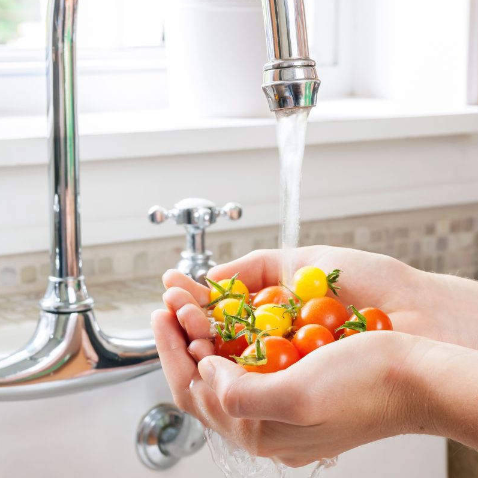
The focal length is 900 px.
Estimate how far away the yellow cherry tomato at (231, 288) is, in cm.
79.1
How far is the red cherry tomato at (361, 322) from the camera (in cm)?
75.2
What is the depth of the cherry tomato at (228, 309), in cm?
75.1
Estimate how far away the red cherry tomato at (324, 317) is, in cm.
75.7
